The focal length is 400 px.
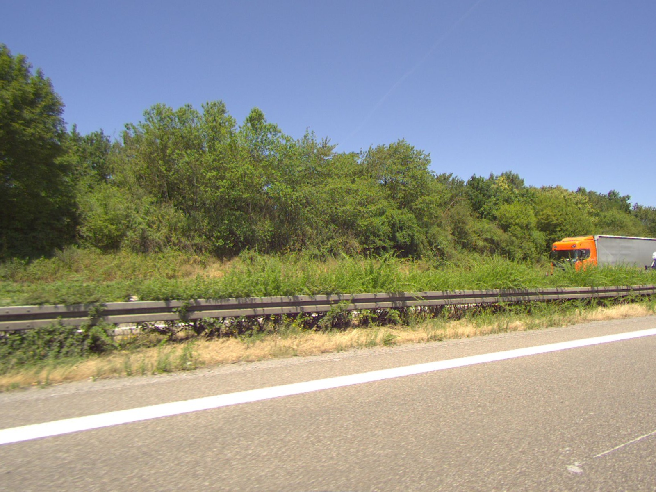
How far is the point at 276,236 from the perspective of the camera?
32.8m

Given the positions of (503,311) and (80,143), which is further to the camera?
(80,143)

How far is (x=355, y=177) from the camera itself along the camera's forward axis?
35940 mm

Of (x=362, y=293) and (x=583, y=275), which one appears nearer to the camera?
(x=362, y=293)

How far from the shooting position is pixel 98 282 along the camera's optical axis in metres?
6.14

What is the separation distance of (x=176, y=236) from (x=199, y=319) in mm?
23502

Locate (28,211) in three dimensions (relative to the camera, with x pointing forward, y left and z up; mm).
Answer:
(24132, 17814, 1980)

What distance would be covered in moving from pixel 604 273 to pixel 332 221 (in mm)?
24584

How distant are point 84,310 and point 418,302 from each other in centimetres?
628

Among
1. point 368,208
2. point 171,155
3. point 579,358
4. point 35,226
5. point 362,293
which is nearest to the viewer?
point 579,358

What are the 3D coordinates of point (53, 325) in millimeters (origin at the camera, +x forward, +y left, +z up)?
(5498, 3725, -1035)

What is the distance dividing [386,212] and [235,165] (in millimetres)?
14416

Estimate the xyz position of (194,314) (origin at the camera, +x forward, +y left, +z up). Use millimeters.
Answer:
(6461, 2131, -1056)

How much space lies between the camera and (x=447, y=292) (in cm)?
917

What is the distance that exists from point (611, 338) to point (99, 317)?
8.56 metres

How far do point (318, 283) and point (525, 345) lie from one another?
3698mm

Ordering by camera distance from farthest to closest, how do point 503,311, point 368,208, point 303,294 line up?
point 368,208 > point 503,311 > point 303,294

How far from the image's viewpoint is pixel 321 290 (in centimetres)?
761

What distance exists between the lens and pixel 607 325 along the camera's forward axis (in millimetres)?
8651

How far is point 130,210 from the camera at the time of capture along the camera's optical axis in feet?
89.7

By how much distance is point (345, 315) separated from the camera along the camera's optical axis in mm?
7872

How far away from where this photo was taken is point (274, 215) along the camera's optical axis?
106 ft
